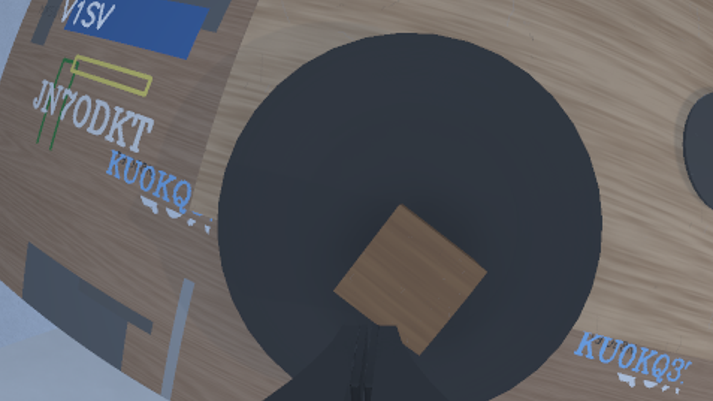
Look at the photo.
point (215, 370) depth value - 29.1 centimetres
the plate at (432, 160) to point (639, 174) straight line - 15.0 centimetres
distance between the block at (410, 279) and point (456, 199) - 7.6 centimetres
